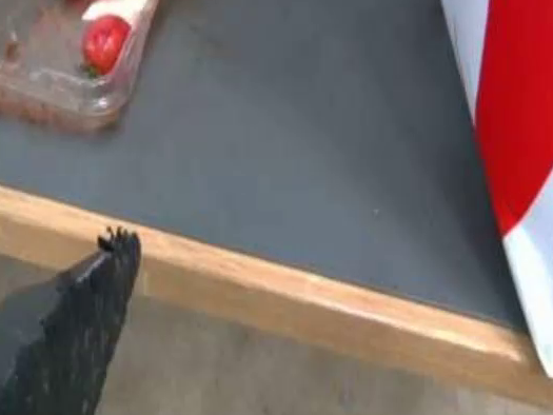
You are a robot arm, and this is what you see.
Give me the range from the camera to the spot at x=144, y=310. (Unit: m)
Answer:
1.127 metres
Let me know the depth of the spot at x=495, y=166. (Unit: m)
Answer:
0.215 metres
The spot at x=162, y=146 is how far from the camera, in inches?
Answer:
10.5 inches
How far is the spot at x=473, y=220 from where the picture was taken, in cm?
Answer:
25.0 centimetres
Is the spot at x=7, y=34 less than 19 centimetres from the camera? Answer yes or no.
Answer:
no
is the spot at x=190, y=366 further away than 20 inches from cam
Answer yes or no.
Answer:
yes
